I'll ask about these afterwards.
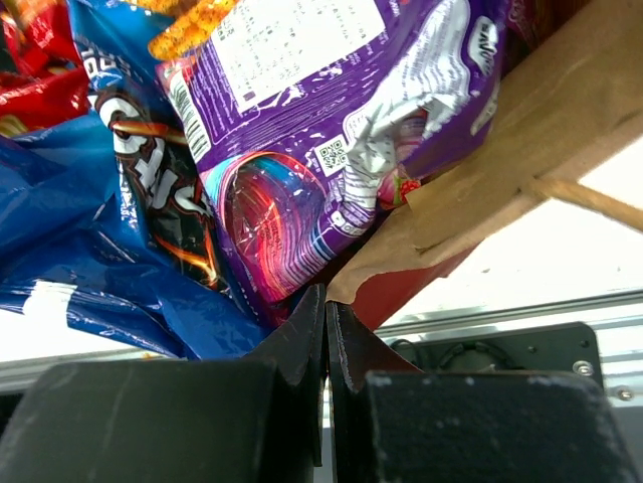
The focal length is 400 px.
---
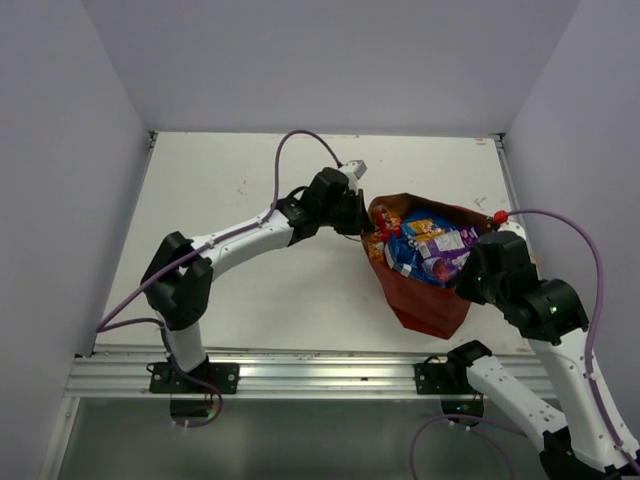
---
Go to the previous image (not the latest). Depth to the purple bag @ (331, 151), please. The camera sees the purple bag @ (331, 151) at a depth of 13.3 centimetres.
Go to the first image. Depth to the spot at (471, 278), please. The spot at (471, 278) lies at roughly 34.4 centimetres from the camera.
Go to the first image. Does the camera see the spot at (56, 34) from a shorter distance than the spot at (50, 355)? Yes.
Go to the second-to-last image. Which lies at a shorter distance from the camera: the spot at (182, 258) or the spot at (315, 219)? Comparing the spot at (182, 258) with the spot at (315, 219), the nearer to the camera is the spot at (315, 219).
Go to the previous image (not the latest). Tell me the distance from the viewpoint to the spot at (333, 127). The z-distance from the camera to the spot at (333, 127) is 13.3 centimetres.
